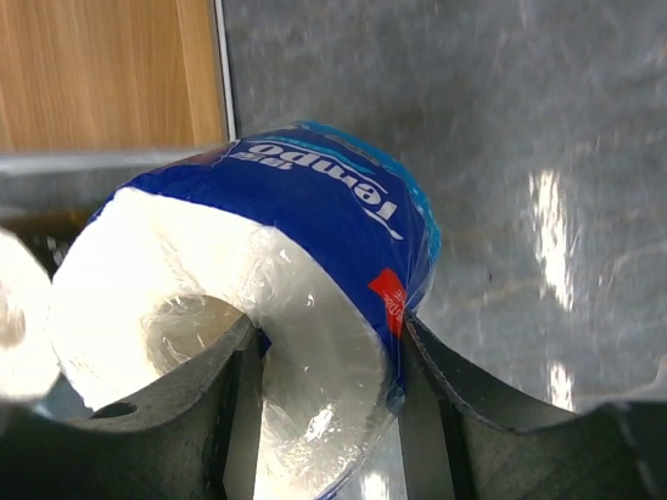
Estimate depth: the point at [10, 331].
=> 9.8 inches
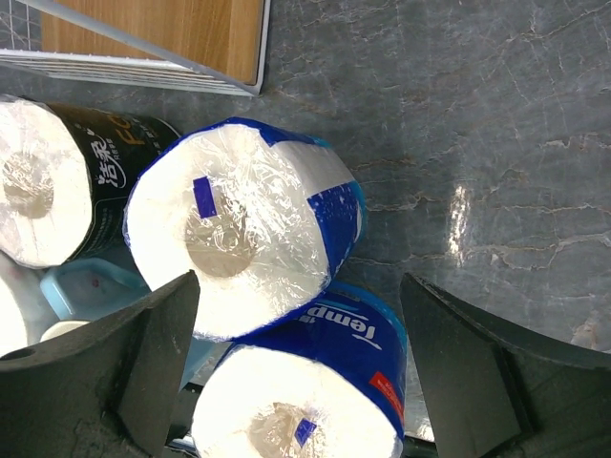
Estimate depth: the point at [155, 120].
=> 11.1 inches
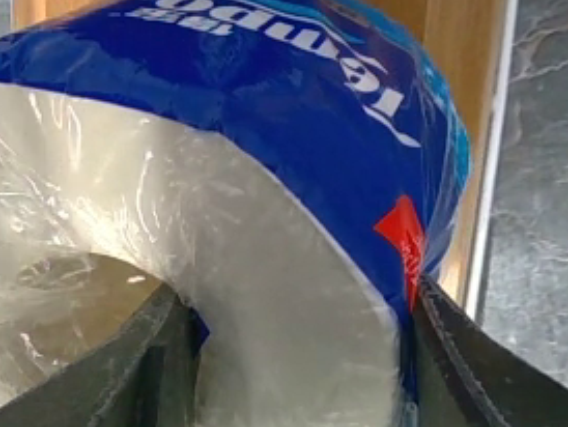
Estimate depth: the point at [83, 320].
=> 5.3 inches
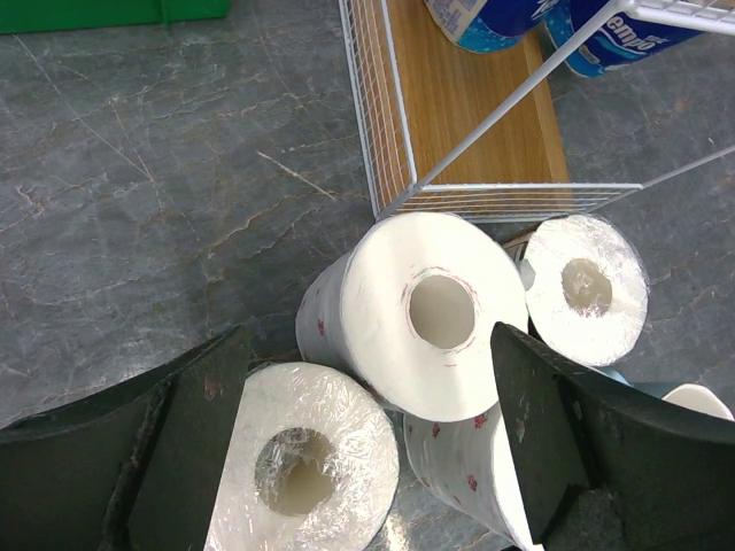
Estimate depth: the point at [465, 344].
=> 9.2 inches
